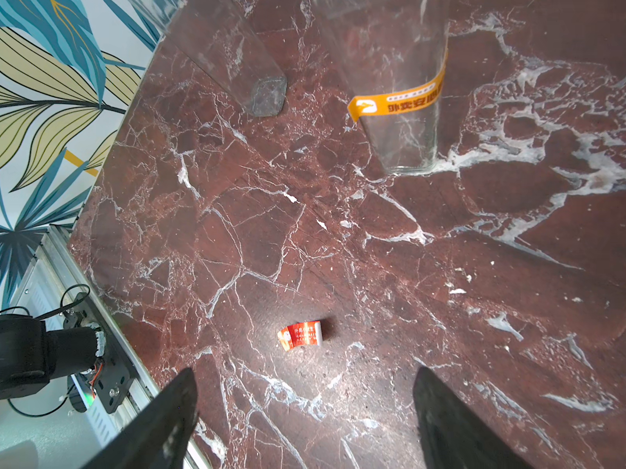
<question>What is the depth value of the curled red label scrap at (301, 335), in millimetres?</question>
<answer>About 290mm</answer>
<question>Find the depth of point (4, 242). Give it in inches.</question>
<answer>About 19.9in</answer>
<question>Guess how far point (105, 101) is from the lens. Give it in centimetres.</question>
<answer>About 53.3cm</answer>
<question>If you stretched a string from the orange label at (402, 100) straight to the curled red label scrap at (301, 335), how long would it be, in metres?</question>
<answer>About 0.231m</answer>
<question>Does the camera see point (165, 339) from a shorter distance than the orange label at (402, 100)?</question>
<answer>No</answer>
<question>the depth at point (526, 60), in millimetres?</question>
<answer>About 244mm</answer>
